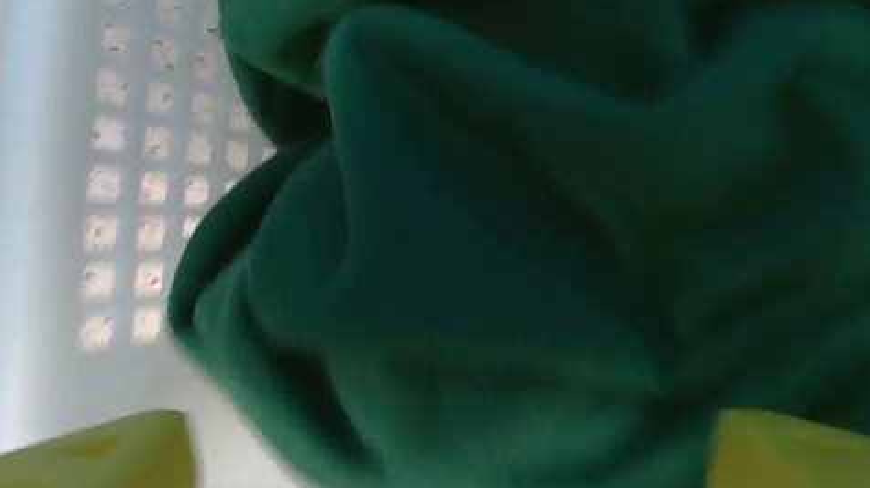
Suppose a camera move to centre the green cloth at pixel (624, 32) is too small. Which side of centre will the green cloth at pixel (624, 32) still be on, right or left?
right
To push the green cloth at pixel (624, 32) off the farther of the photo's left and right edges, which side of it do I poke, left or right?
right
